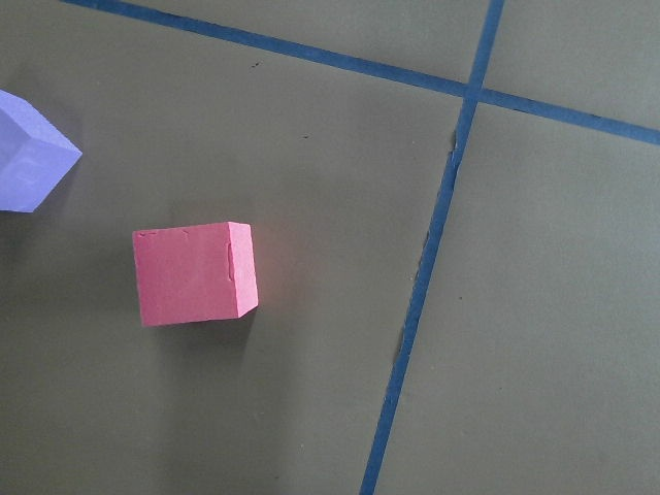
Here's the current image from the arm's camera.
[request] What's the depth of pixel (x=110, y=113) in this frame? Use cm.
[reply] 35.8 cm.
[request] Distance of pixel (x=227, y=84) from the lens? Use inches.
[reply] 14.0 in.
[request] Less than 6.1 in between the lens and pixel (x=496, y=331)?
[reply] No.
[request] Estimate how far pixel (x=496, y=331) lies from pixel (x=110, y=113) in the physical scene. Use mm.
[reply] 332 mm.
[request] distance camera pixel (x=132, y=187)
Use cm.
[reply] 35.9 cm.
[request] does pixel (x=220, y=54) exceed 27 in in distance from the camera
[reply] No.
